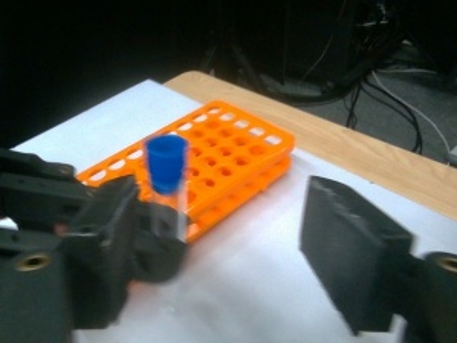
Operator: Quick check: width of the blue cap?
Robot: Roughly 0.5 inches
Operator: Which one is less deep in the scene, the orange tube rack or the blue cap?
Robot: The blue cap
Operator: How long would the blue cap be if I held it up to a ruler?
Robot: Roughly 0.9 inches
